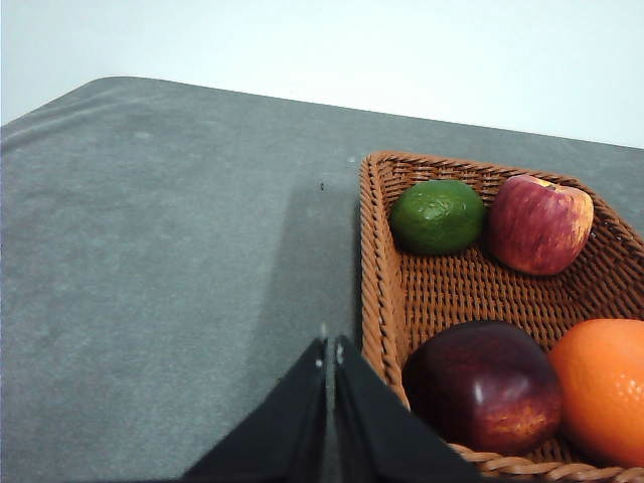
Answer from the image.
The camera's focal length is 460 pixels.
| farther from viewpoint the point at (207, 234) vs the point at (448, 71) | The point at (448, 71) |
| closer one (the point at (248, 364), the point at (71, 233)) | The point at (248, 364) |
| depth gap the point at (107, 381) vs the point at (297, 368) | 13.8 cm |
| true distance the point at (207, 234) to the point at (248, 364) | 14.1 cm |
